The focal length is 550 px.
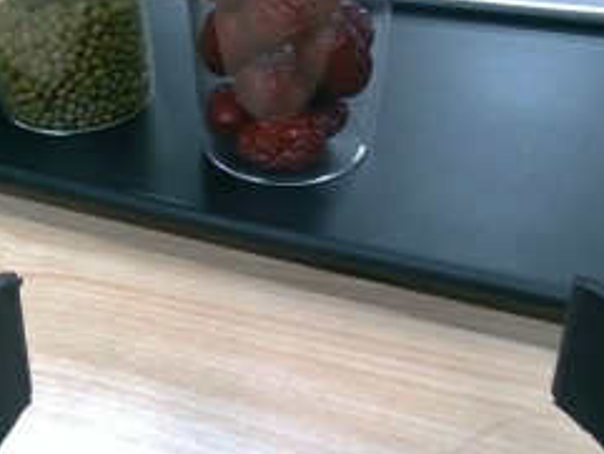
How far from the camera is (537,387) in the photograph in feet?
0.464

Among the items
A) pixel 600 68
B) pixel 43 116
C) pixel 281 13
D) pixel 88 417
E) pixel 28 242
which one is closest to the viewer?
pixel 88 417

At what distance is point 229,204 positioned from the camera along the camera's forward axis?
0.581 ft

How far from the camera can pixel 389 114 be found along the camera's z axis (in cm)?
22.3

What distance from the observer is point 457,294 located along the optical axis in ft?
0.529

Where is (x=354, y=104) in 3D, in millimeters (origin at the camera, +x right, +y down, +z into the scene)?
(16, -39, 181)

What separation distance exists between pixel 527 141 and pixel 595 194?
0.033 m

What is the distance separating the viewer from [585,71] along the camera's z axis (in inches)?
9.98

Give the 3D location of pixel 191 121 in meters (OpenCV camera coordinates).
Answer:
(-0.044, -0.041, 0.214)

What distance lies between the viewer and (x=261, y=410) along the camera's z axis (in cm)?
13.2

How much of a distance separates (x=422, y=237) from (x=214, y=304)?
66mm

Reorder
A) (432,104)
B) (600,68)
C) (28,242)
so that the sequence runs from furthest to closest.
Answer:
(600,68) > (432,104) > (28,242)

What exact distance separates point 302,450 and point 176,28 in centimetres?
22.7

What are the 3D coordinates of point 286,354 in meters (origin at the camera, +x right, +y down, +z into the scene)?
(-0.004, 0.034, 0.144)

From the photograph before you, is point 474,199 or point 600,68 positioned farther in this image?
point 600,68

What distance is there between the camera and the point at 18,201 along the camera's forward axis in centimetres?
18.7

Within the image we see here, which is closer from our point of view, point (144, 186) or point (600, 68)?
point (144, 186)

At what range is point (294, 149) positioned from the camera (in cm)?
18.0

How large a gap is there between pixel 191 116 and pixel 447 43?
0.435ft

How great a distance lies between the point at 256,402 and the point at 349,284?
0.048 meters

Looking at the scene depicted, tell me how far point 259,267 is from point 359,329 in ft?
0.122

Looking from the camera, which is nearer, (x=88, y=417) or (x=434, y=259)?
(x=88, y=417)

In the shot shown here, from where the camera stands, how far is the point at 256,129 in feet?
0.583
